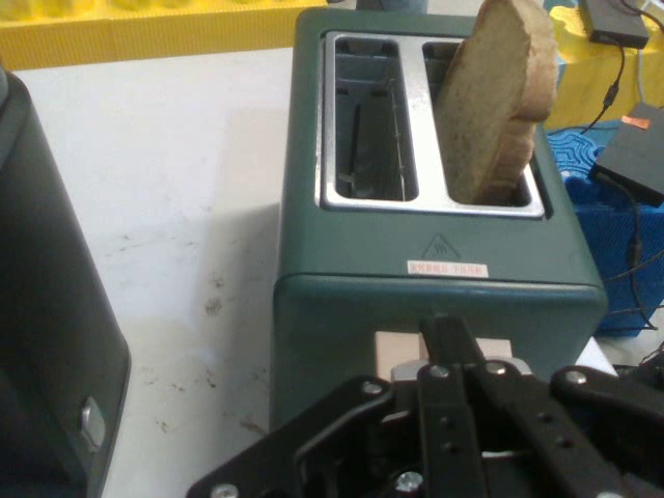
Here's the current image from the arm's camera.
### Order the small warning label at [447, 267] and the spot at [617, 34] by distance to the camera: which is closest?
The small warning label at [447, 267].

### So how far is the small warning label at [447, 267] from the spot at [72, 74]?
46cm.

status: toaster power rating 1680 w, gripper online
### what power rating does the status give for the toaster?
the status lists it as 1680 w.

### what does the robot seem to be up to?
making toast with the toaster

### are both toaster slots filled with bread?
no, just one

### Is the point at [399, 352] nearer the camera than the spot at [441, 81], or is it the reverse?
The point at [399, 352].

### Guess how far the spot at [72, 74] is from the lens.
57cm.

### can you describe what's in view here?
a dark green two-slot toaster sits on a white, slightly smudged table, with a slice of bread sticking up out of the right slot. a black gripper reaches in from the bottom near the front of the toaster, and a tall dark object stands on the left. there are yellow and blue things plus some black boxes and cables in the background.

